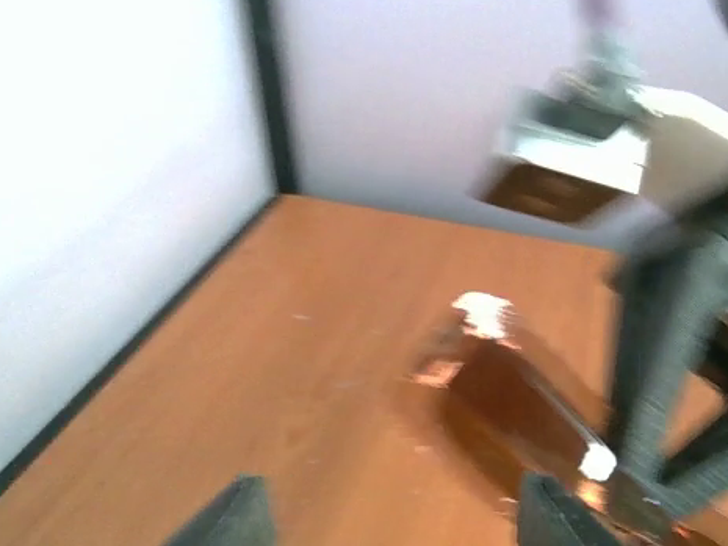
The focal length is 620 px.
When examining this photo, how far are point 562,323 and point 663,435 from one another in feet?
1.441

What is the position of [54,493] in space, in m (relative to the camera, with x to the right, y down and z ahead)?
(-0.240, 0.171, 0.475)

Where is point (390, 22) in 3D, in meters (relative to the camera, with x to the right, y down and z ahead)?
(0.029, -0.272, 0.671)

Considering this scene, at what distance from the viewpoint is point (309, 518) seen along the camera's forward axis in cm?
44.4

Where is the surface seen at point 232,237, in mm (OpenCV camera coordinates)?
(-161, -44, 760)

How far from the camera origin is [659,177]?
0.609 feet

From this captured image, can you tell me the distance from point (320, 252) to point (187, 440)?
0.272 metres

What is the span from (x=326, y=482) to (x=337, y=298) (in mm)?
217

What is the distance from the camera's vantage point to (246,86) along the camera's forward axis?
745 mm

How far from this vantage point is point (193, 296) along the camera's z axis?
0.655 metres

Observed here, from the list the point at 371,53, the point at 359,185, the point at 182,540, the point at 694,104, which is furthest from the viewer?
the point at 359,185

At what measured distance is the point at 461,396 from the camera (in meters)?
0.162

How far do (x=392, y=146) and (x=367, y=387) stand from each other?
337mm

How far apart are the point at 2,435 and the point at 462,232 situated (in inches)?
19.60

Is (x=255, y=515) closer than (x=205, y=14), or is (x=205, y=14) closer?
(x=255, y=515)

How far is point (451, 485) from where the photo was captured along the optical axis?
457 mm

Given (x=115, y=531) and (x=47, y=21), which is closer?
(x=115, y=531)

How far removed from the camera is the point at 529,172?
180mm

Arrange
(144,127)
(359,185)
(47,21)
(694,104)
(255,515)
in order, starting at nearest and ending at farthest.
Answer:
1. (255,515)
2. (694,104)
3. (47,21)
4. (144,127)
5. (359,185)

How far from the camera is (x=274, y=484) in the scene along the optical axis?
46.9 centimetres

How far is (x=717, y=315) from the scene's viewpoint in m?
0.161

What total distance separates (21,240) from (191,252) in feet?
0.725

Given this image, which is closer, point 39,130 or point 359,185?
point 39,130
